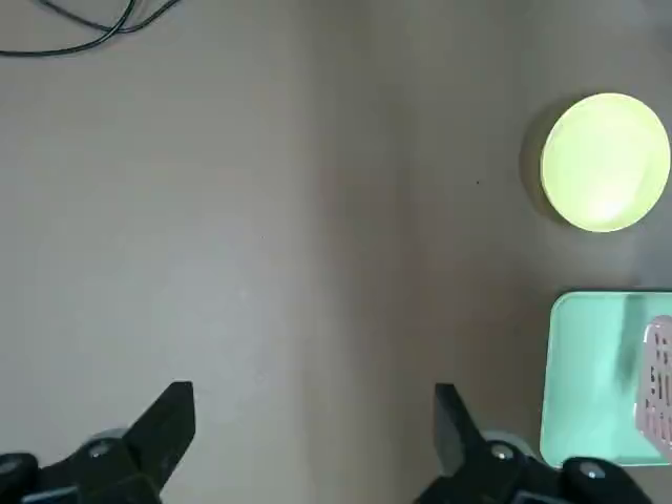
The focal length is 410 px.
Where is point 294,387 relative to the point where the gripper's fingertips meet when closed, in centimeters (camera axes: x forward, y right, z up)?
(40.6, -5.2, -12.9)

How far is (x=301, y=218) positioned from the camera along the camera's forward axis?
540 millimetres

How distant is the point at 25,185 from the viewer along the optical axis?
506 mm

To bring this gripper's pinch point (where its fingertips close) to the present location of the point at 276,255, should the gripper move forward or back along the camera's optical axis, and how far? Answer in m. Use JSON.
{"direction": "forward", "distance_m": 0.386}

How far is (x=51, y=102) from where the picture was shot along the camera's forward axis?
1.639ft

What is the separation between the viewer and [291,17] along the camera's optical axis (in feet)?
1.684

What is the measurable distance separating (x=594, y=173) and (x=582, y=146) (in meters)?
0.043

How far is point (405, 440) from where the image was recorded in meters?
0.584

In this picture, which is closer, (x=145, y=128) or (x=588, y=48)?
(x=145, y=128)

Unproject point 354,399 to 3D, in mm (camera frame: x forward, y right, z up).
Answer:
(571, 23, -199)

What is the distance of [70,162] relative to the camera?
0.508 meters

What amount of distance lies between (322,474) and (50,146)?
0.566 metres

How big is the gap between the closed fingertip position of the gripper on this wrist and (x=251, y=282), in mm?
401

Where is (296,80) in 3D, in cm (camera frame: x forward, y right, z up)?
(52.2, -5.3, 22.8)

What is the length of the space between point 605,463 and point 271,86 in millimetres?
525

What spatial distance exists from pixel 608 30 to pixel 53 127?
738mm

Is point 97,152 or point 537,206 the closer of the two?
point 97,152

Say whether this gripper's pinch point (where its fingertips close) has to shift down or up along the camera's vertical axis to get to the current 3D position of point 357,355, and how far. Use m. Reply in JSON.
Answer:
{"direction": "down", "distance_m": 0.085}

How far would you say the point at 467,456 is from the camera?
0.331ft

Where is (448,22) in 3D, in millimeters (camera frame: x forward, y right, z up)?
(530, 146, 309)

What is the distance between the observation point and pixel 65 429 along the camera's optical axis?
0.542 metres

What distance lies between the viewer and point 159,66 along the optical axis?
0.506 metres

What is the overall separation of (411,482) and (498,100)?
0.554m

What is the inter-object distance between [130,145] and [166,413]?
484mm

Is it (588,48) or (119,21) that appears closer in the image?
(119,21)
